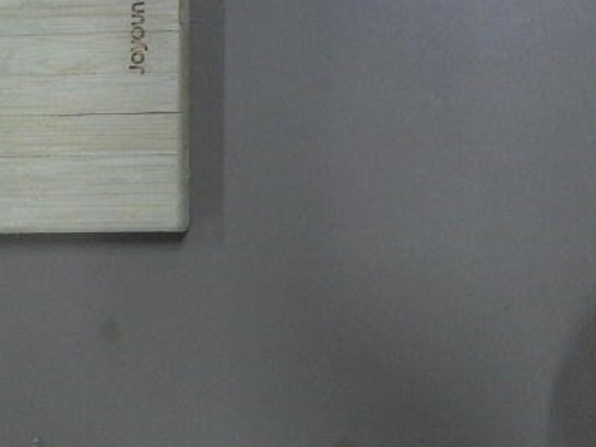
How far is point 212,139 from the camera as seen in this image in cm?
38.7

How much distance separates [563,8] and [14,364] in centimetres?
36.3

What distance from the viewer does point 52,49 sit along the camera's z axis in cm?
38.4

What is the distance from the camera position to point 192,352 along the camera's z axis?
0.389m

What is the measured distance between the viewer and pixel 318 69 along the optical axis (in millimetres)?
377

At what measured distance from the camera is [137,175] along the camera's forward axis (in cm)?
37.8

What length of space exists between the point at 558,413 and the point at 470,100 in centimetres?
17.1

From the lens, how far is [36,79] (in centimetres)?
38.6

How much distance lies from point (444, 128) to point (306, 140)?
7.6 cm

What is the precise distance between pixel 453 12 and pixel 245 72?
0.120 m

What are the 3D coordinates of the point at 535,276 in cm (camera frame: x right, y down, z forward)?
(12.6, 2.8, 36.0)

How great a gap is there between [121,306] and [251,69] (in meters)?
0.150

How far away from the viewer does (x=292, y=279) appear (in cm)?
38.0

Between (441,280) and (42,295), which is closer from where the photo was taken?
(441,280)

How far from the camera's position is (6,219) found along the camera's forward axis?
389mm

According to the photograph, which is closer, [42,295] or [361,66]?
[361,66]

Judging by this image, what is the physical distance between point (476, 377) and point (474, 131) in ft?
0.430

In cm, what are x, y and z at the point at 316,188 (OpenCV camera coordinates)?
(1.0, -1.9, 37.8)

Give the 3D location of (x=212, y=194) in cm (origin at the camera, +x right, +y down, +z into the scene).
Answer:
(-4.7, -1.6, 38.7)

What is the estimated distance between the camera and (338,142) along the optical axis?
0.376 meters
